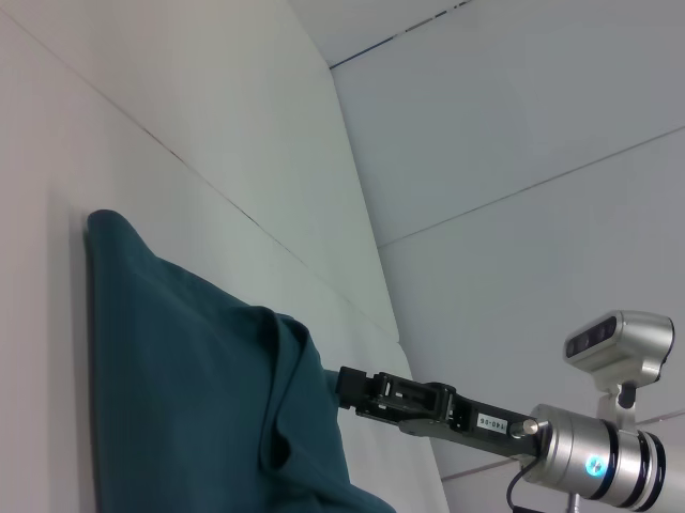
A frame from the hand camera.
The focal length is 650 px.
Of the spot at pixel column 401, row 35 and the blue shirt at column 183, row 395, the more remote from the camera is the spot at pixel column 401, row 35.
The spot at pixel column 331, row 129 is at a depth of one thousand sixty-one millimetres.
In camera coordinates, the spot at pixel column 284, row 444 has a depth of four hundred thirteen millimetres.
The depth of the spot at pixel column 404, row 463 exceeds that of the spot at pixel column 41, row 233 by four hundred forty-two millimetres.
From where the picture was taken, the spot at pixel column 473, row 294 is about nine hundred ninety-seven millimetres away.
